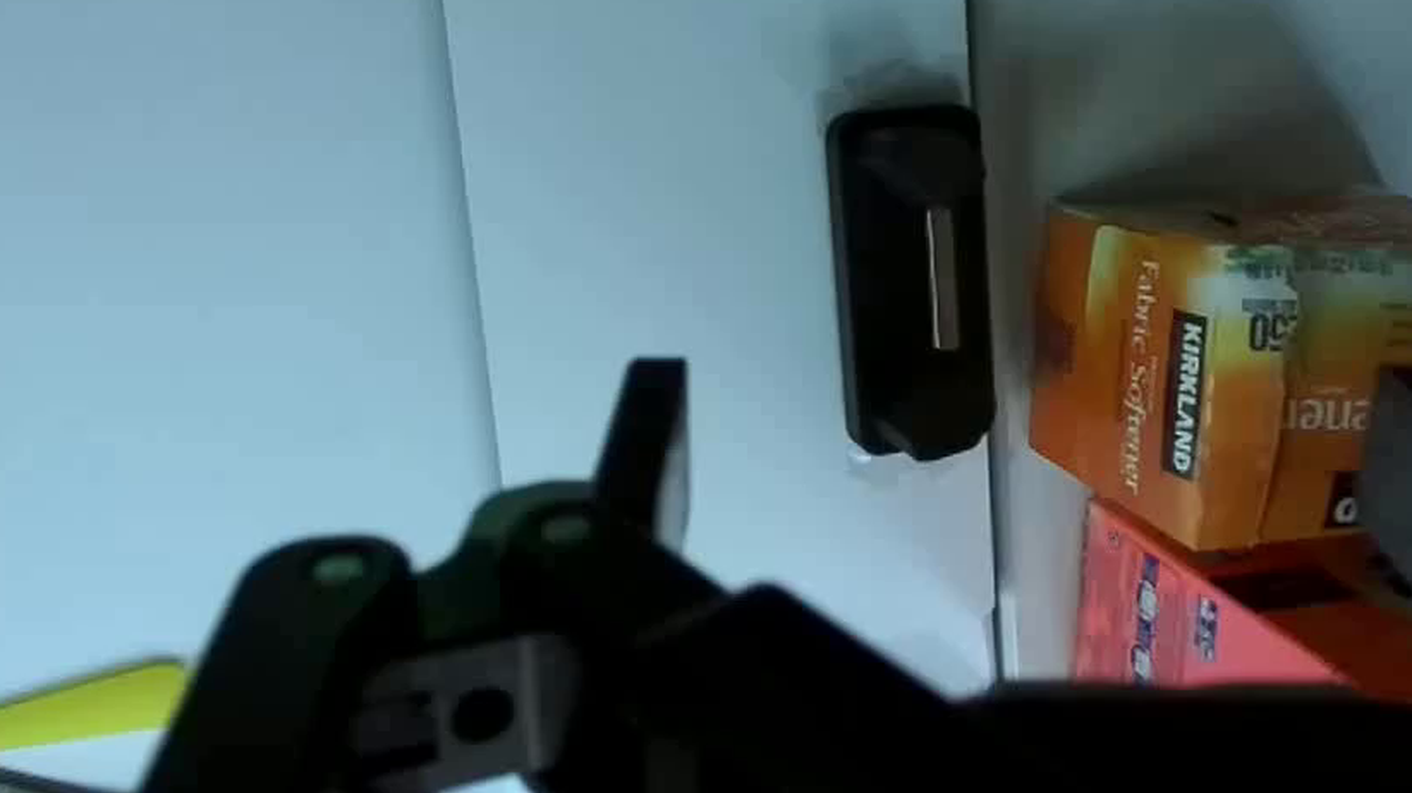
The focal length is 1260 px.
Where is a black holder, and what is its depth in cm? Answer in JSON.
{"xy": [907, 280], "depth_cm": 49.6}
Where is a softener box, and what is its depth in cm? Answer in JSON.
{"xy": [1168, 387], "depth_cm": 44.2}
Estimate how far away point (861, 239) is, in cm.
48.9
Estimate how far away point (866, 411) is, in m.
0.50
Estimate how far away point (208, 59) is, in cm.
42.9
